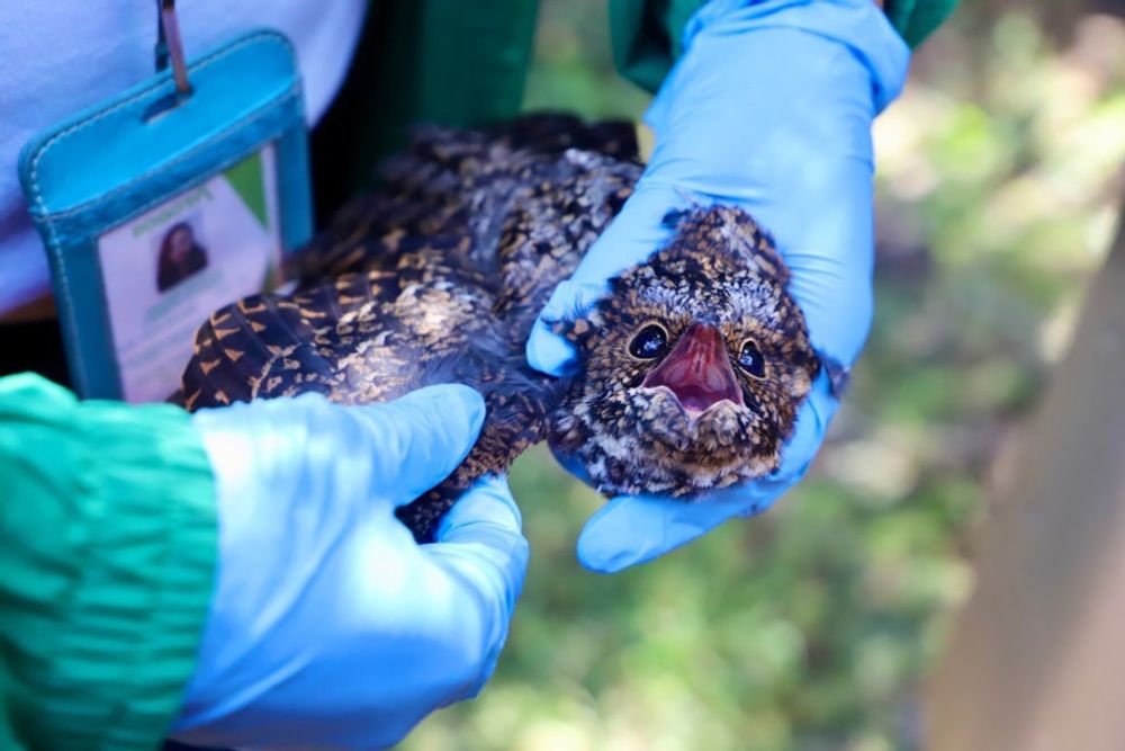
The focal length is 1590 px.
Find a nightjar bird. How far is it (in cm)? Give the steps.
Position in the image: (480, 304)
Edges: (215, 313), (818, 358)
Size in the image = √((818 − 215)² + (358 − 313)²) = 605 px
True size ≈ 16.6 cm
Distance = focal length × true size ÷ size in the image = 1590 × 16.6 ÷ 605 = 43.6 cm
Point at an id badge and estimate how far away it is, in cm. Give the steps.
Position in the image: (169, 209)
Edges: (74, 385), (273, 34)
Size in the image = √((273 − 74)² + (385 − 34)²) = 403 px
True size ≈ 11.5 cm
Distance = focal length × true size ÷ size in the image = 1590 × 11.5 ÷ 403 = 45.4 cm
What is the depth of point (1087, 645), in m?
0.585
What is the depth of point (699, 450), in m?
0.410
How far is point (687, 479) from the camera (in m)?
0.423
